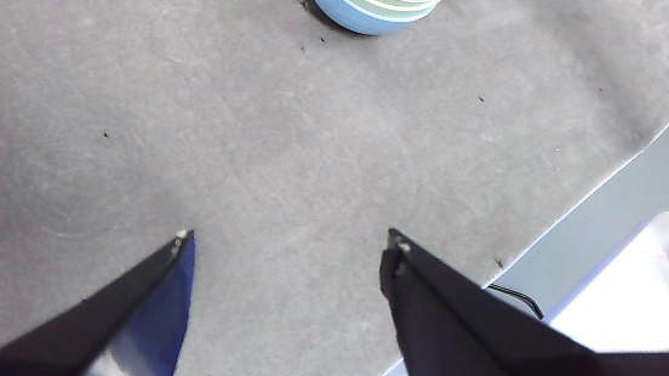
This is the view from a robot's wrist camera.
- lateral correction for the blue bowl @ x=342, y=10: 46 mm to the right
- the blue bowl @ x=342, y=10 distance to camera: 484 mm
